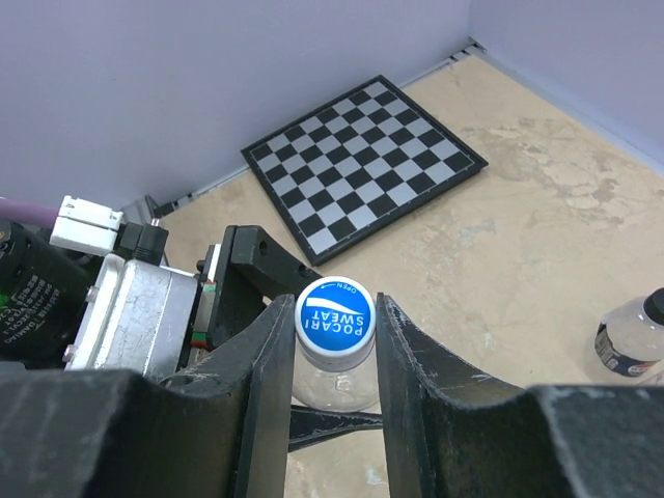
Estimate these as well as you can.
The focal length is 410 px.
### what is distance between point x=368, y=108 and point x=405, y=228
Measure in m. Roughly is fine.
0.27 m

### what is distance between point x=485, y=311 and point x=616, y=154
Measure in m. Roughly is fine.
0.34 m

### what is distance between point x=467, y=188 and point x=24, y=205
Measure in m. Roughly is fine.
0.60 m

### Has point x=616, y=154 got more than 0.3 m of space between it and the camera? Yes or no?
yes

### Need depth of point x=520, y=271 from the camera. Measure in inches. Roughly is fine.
21 in

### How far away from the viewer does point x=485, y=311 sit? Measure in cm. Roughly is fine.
52 cm

